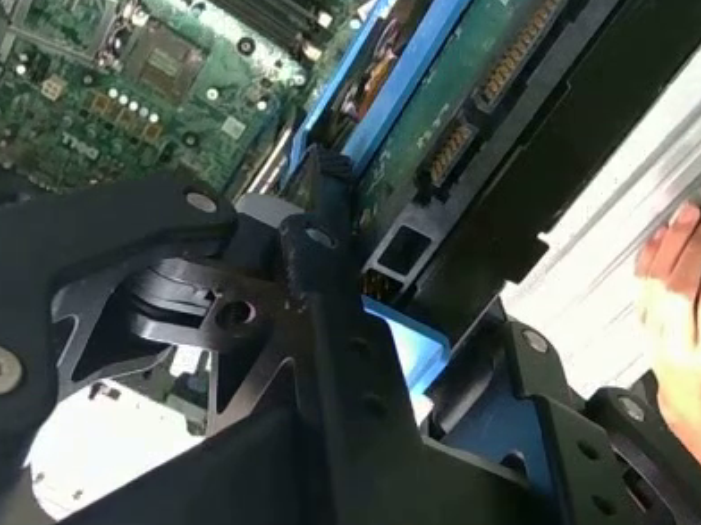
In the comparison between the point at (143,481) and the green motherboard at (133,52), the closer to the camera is the point at (143,481).
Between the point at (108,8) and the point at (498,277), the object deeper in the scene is the point at (108,8).
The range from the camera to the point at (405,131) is 13.2 cm.
